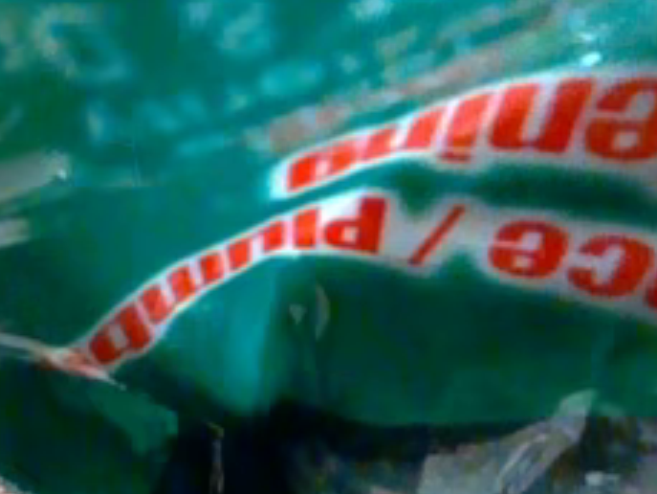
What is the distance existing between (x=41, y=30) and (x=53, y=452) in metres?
0.042

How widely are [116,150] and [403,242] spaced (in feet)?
0.095

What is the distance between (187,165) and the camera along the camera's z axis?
2.67 inches

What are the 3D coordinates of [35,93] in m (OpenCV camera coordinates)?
(-0.019, -0.010, 0.059)

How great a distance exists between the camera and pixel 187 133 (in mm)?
66

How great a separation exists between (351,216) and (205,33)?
0.074 feet

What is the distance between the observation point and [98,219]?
6.7 cm

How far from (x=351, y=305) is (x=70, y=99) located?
35 mm

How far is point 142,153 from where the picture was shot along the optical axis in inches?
2.57

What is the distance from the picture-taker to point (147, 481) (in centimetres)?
8.9

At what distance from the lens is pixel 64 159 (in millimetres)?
63

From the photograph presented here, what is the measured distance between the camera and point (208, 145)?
0.068 m

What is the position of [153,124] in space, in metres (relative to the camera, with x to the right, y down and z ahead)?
(-0.012, -0.009, 0.065)

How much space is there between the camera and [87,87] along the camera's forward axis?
0.199ft

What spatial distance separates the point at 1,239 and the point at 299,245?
2.5cm

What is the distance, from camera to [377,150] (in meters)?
0.076

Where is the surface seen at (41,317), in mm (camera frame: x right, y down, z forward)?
(-22, 5, 71)
